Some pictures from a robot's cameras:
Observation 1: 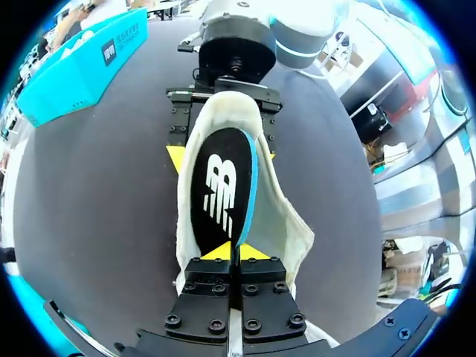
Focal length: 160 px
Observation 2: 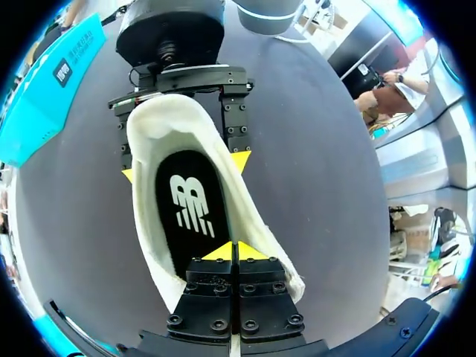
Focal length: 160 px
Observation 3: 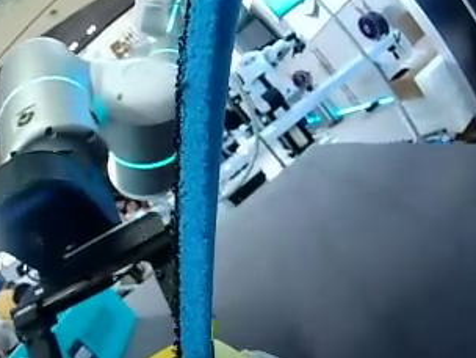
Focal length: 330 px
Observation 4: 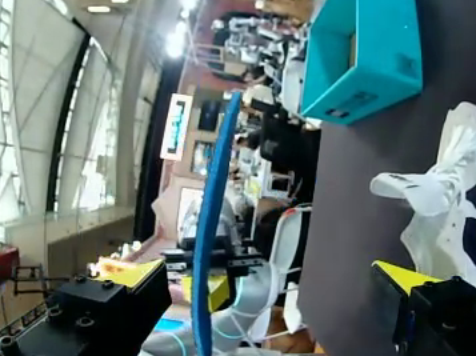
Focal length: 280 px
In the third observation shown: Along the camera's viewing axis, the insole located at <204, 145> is 5.8 centimetres out.
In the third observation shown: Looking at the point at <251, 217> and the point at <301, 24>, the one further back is the point at <301, 24>.
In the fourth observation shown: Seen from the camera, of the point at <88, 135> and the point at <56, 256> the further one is the point at <88, 135>.
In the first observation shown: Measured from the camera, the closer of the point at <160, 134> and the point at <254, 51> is the point at <254, 51>.
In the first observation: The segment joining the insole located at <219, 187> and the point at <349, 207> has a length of 27.1 centimetres.
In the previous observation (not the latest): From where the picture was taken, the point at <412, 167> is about 42.4 centimetres away.
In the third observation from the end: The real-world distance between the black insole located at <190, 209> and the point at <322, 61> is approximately 48.0 centimetres.
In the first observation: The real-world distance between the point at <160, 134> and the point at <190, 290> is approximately 20.5 centimetres.
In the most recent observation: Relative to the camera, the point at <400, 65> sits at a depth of 39.7 centimetres.
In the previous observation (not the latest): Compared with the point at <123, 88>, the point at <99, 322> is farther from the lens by 23.9 centimetres.
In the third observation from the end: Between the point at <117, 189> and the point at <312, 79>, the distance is 39.4 centimetres.
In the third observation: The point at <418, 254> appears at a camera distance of 27.1 centimetres.
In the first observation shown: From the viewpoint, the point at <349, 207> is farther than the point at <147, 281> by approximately 10.7 centimetres.
